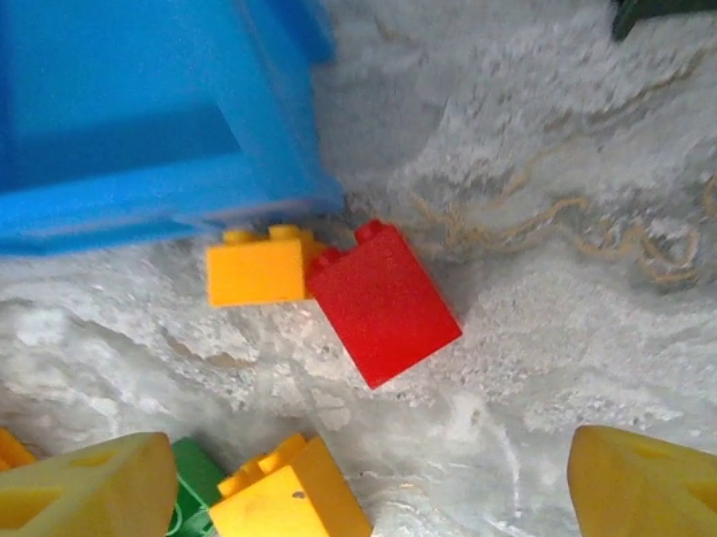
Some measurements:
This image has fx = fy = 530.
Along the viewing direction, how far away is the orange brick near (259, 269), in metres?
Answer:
about 0.161 metres
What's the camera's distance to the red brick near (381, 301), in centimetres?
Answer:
about 15.7 centimetres
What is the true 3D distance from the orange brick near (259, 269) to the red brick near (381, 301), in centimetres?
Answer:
about 3.9 centimetres
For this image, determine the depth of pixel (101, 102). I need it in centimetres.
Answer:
about 20.7 centimetres
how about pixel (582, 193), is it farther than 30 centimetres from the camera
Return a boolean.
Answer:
false
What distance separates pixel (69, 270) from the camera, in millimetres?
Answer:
about 212 millimetres
